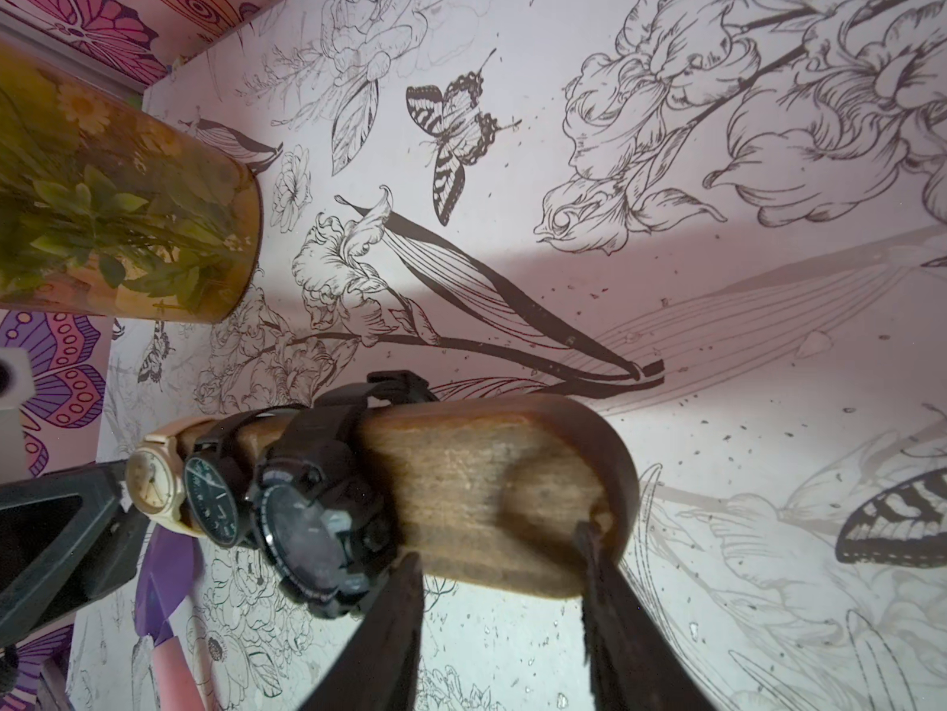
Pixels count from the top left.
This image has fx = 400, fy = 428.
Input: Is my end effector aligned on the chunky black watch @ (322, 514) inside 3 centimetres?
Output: No.
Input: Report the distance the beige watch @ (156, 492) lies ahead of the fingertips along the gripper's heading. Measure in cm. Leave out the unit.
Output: 7.6
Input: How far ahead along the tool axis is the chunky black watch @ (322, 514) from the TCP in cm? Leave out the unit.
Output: 2.2
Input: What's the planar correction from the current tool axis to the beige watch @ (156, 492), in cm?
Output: 16.4 to the left, 5.3 down
